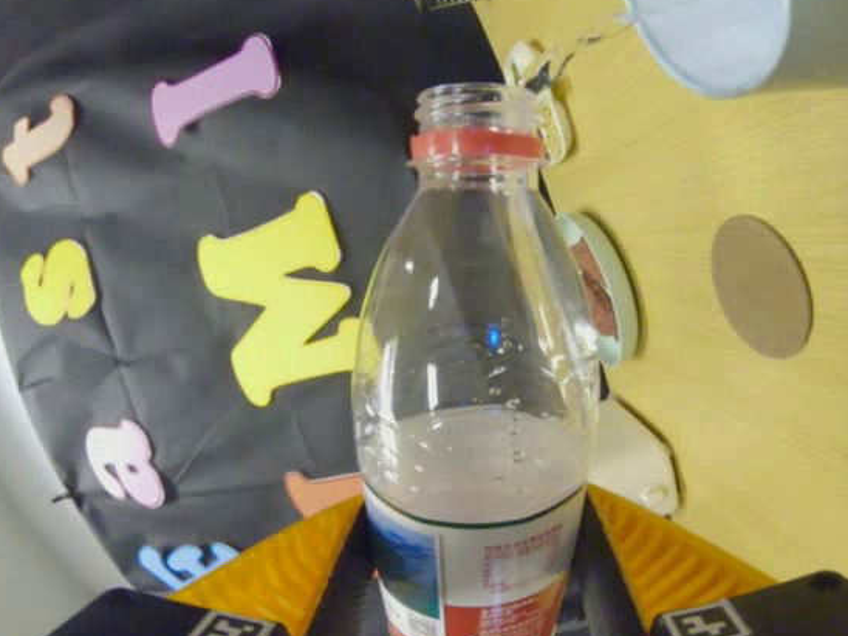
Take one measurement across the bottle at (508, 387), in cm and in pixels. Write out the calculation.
Physical size ≈ 5.6 cm
Endpoints: (353, 387), (598, 387)
Apparent size = 598 - 353 = 245 px
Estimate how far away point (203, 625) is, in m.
0.06
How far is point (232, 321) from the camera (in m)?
0.86
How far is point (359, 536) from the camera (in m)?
0.12
